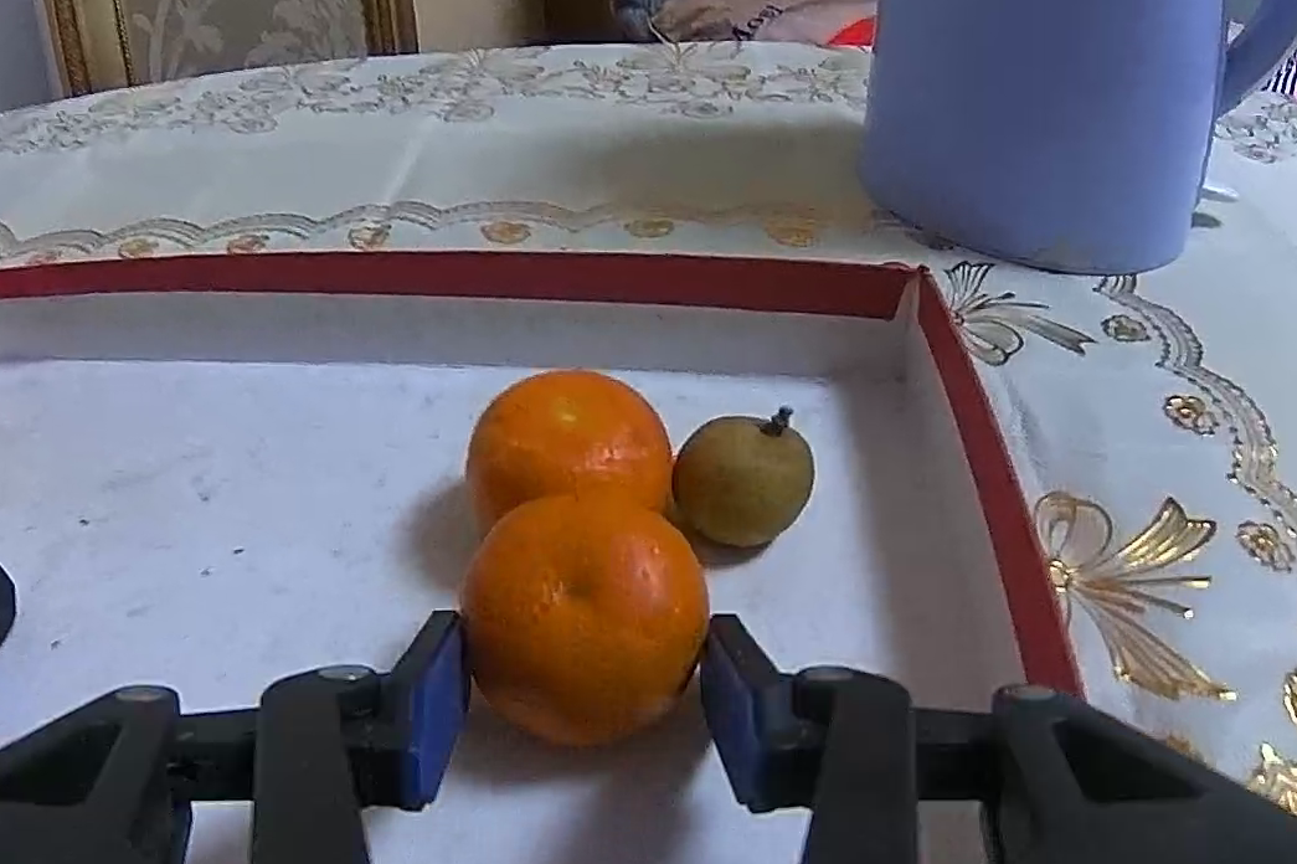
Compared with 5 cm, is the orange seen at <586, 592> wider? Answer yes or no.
no

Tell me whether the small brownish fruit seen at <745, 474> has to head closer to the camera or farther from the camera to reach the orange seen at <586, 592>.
closer

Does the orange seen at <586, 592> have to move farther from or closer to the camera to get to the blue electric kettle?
farther

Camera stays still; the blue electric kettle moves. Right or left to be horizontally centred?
left

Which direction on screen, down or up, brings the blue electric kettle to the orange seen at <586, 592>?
down

